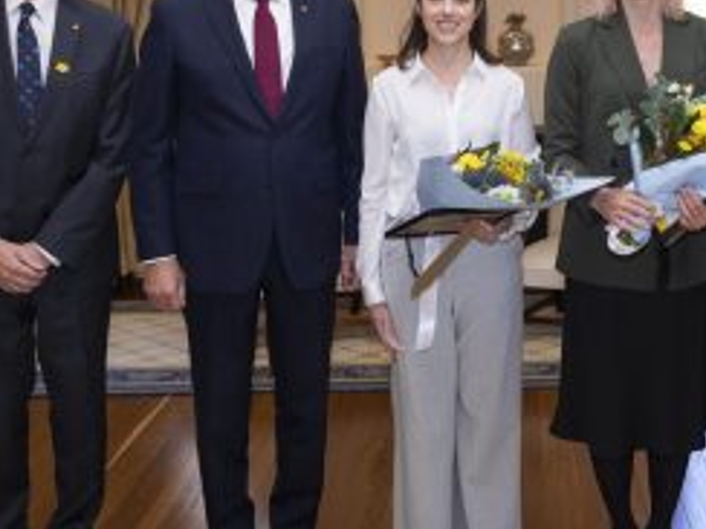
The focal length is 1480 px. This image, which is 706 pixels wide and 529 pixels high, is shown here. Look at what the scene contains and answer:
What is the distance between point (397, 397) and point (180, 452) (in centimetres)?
192

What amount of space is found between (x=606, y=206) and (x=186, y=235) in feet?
3.28

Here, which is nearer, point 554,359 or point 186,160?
point 186,160

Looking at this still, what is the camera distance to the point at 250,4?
3.57 metres

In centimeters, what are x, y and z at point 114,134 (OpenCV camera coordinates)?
(-57, -31, 365)

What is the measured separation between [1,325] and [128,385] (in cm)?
288

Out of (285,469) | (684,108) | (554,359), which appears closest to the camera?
(684,108)

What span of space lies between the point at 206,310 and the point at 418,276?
52 cm

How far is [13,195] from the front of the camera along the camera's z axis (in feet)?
11.8

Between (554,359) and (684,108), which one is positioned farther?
(554,359)

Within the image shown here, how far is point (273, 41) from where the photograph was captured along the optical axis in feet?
11.6

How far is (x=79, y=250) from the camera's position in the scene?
11.8 ft

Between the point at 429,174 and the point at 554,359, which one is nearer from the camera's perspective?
the point at 429,174

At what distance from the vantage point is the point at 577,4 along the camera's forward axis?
29.5 feet

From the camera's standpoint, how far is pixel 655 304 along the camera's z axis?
344cm

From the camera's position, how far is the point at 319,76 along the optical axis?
140 inches

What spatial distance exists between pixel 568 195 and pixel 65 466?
56.9 inches

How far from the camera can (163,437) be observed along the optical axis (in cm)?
563

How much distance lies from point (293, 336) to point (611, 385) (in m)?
0.79

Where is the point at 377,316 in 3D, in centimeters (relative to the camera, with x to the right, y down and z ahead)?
(6, 13, 361)

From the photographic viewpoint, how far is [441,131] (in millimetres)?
3467

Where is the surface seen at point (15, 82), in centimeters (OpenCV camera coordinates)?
(-79, -43, 360)

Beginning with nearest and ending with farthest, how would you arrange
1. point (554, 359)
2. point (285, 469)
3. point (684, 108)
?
point (684, 108) < point (285, 469) < point (554, 359)
